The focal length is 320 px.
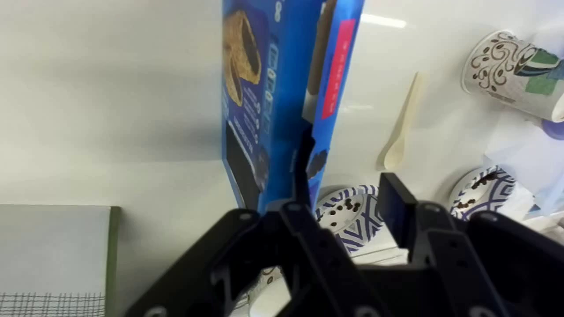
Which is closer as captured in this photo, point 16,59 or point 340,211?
point 16,59

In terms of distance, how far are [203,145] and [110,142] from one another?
0.09m

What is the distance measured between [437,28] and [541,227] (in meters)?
0.86

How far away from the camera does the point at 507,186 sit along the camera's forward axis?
59.7 centimetres

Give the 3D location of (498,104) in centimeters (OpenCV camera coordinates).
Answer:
(32.6, -8.4, 49.2)

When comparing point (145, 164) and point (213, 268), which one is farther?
point (145, 164)

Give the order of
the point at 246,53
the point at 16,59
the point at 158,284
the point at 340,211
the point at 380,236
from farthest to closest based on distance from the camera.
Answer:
the point at 380,236 → the point at 340,211 → the point at 16,59 → the point at 246,53 → the point at 158,284

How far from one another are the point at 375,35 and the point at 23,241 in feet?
1.23

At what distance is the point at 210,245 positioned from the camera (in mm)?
102

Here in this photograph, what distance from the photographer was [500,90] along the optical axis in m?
0.39

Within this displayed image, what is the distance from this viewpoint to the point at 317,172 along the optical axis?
0.665ft

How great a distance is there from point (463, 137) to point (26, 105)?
1.787ft

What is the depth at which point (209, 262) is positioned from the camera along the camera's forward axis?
94 mm

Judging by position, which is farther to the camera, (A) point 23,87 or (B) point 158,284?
(A) point 23,87

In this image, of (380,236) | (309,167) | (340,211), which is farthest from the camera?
(380,236)

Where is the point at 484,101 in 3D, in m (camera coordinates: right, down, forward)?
(0.294, -0.085, 0.474)

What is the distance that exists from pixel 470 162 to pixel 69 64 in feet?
1.90

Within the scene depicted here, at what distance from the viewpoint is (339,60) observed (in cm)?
15.9

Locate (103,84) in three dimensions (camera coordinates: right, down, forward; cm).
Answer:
(-14.8, -6.1, 26.5)

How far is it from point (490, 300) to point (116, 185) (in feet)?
1.08

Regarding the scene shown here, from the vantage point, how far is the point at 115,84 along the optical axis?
269mm

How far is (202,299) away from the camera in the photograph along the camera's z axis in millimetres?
82

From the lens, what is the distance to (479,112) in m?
0.48
